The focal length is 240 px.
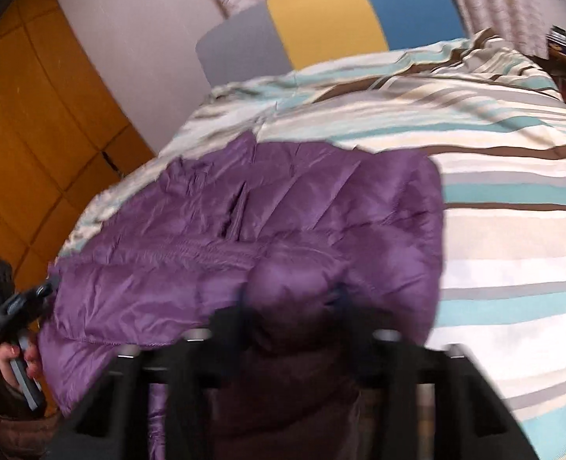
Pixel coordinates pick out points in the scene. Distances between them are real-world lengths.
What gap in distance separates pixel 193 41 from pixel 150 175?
1035mm

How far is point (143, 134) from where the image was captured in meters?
1.542

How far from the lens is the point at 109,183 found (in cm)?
127.8

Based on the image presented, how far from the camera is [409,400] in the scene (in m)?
0.042

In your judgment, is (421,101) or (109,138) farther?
(109,138)

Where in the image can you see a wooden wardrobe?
(36, 126)

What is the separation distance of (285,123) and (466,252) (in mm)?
346

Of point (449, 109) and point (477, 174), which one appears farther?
point (449, 109)

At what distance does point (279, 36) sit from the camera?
70.1cm

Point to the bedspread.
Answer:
(517, 243)

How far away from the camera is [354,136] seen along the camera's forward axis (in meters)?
0.284

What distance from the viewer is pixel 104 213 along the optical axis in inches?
21.37

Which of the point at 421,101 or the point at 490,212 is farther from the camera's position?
the point at 421,101

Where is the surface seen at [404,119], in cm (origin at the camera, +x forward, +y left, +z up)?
(26.5, -16.0, 14.7)

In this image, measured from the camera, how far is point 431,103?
9.75 inches

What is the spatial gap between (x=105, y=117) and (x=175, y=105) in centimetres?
55.9

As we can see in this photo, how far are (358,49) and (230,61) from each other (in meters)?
0.512

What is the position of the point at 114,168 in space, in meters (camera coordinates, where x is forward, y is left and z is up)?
(1.318, 1.164, 0.426)

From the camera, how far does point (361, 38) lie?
0.633 m
